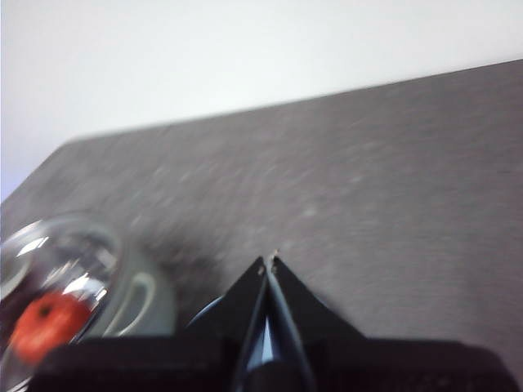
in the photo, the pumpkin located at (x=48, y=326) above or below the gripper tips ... below
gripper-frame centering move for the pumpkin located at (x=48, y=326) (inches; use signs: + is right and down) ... [-9, 8]
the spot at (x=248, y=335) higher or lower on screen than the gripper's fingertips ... lower
